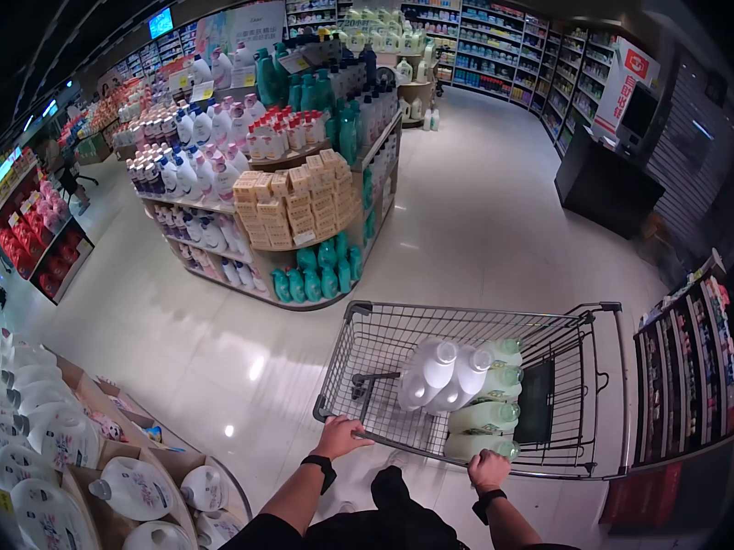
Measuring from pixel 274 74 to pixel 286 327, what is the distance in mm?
1363

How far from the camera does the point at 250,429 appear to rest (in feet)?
4.030

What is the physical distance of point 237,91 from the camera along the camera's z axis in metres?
0.973

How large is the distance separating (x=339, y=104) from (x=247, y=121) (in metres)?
0.416

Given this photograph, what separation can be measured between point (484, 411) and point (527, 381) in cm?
23.5

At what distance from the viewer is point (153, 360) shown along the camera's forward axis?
4.699 ft

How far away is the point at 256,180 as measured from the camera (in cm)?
94.0

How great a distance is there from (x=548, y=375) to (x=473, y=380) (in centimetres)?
27.5

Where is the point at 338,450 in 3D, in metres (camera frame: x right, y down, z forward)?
(-0.058, 0.370, 0.512)

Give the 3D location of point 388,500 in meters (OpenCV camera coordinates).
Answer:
(0.098, 0.947, 0.905)

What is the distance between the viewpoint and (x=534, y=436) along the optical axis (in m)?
0.636

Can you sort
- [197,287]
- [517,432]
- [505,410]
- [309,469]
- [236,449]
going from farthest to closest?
[197,287] > [236,449] > [517,432] > [505,410] > [309,469]

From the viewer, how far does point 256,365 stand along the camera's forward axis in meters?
1.463

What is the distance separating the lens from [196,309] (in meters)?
1.642

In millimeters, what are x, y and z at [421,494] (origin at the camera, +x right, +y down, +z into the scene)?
(268, 1033, 1021)

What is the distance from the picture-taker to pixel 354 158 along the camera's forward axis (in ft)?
3.891

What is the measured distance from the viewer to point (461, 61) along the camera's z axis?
457.1cm

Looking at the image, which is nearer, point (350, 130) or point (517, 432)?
point (517, 432)

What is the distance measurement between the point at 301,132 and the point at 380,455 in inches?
59.61

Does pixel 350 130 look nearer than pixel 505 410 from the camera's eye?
No

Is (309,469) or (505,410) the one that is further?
(505,410)

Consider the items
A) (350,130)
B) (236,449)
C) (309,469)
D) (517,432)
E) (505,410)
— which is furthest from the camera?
(236,449)

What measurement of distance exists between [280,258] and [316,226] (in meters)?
0.369
